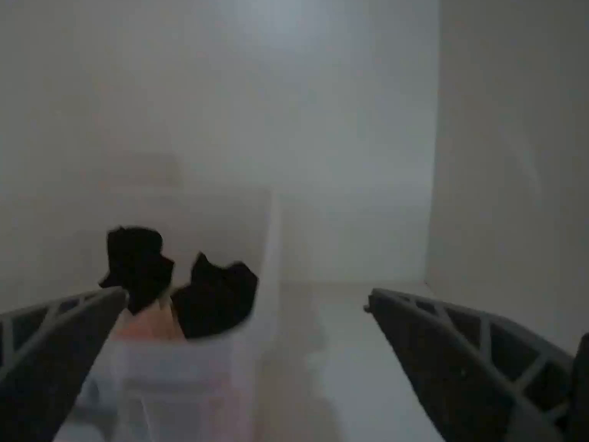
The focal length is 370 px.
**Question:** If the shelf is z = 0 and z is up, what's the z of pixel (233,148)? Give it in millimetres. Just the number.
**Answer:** 262

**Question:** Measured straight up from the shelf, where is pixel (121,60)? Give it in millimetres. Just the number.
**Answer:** 417

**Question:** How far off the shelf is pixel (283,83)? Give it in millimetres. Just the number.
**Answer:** 362

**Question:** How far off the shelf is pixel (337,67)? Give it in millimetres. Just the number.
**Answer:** 381

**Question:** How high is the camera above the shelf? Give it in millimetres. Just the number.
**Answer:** 362

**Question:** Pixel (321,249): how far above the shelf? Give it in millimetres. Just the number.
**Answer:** 77

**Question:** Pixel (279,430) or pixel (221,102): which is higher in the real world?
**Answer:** pixel (221,102)

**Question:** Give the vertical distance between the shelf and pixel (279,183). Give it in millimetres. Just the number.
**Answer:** 199

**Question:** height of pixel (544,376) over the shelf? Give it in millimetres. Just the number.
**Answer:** 309

